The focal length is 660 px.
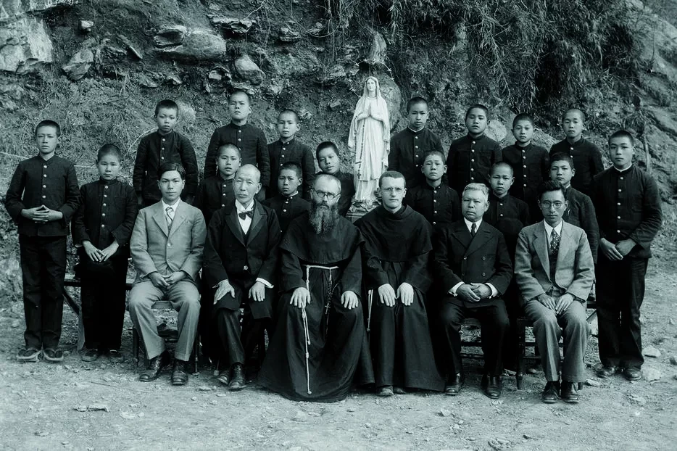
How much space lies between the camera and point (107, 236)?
20.0ft

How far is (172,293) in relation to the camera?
226 inches

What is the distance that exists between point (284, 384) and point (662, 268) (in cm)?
724

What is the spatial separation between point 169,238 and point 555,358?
3430 millimetres

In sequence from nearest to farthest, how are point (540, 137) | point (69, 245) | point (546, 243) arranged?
point (546, 243)
point (69, 245)
point (540, 137)

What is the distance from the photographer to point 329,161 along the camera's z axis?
22.7 ft

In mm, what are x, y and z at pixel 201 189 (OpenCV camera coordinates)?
(-1385, -362, 6699)

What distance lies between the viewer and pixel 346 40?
11367 millimetres

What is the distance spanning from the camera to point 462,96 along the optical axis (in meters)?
11.8

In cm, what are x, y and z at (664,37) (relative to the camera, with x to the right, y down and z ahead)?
(627, -362, 1280)

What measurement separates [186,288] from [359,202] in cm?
316

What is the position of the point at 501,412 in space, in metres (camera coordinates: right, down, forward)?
(1.23, 1.41, 5.02)

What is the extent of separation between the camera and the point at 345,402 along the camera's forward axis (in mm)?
5172

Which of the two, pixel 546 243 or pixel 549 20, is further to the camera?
pixel 549 20

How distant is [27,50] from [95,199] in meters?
4.61

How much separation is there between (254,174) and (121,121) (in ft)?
15.7

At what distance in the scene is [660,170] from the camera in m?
11.7

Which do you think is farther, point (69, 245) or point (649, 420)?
point (69, 245)

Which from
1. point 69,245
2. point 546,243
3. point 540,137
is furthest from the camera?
point 540,137

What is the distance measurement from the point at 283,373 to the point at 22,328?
3.19 metres

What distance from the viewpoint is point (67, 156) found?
9.39 metres

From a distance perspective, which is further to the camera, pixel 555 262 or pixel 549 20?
pixel 549 20

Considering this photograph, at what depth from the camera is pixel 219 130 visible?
23.5ft
